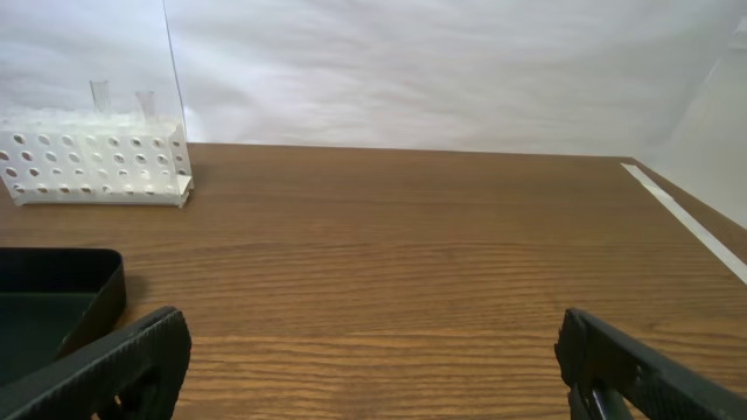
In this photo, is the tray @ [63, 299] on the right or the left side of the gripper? Left
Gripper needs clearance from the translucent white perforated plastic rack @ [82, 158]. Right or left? Right
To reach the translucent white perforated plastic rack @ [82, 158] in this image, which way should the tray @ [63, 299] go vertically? Up
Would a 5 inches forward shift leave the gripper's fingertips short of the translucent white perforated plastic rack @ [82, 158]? Yes
